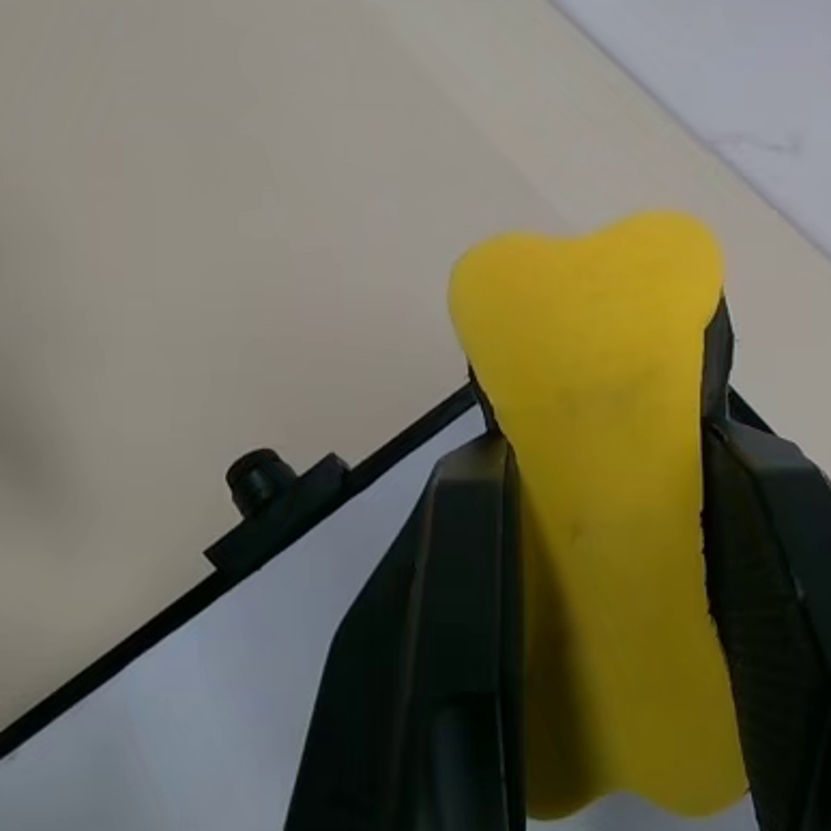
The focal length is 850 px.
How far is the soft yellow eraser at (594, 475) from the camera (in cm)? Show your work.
Actual size: about 5.9 cm
Endpoints: (583, 238), (610, 791)
Apparent size = sqrt((610 - 583)^2 + (791 - 238)^2) = 554 px
Distance = focal length * actual size / apparent size = 850 * 5.9 / 554 = 9.1 cm
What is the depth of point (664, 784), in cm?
8.8
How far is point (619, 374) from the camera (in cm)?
9.0
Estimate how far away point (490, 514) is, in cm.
7.3
